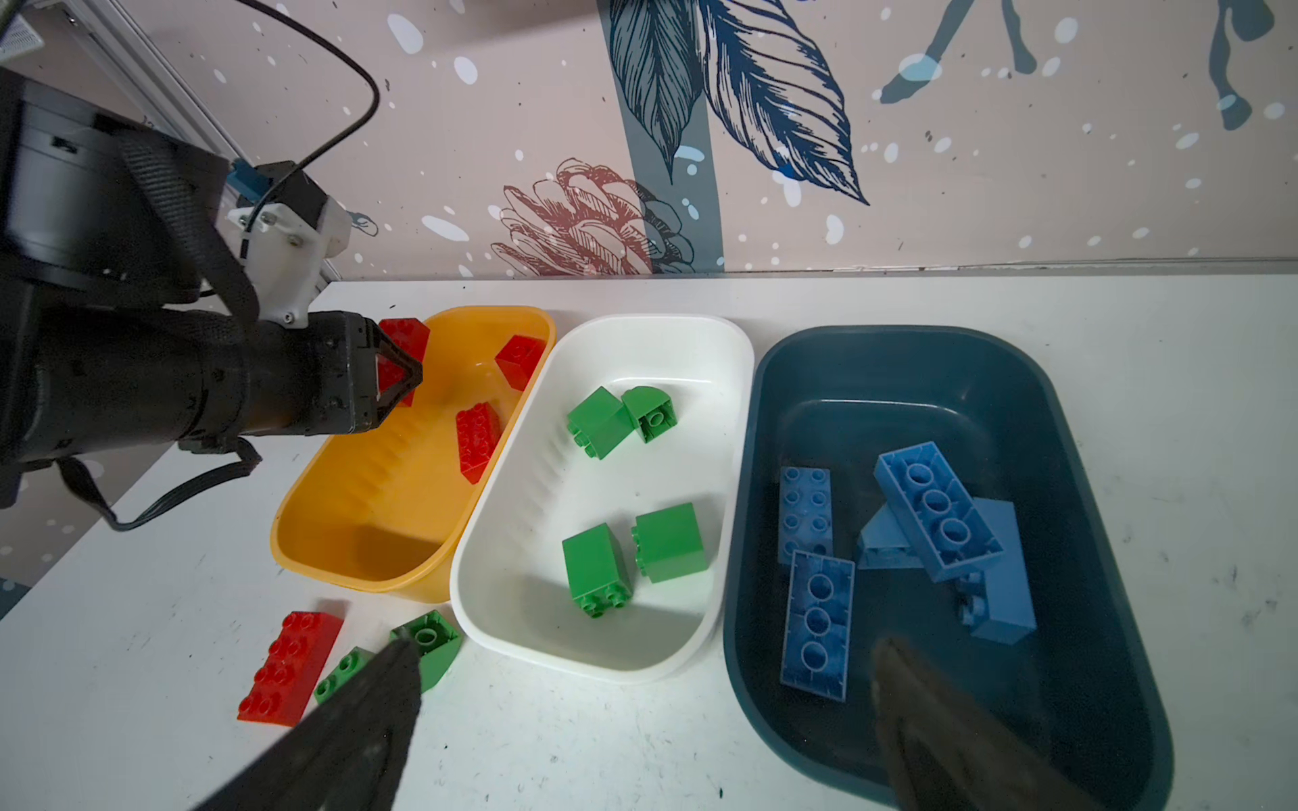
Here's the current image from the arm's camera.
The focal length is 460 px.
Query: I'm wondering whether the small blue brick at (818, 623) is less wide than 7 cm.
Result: Yep.
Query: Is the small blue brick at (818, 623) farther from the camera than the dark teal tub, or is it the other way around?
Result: The dark teal tub is more distant.
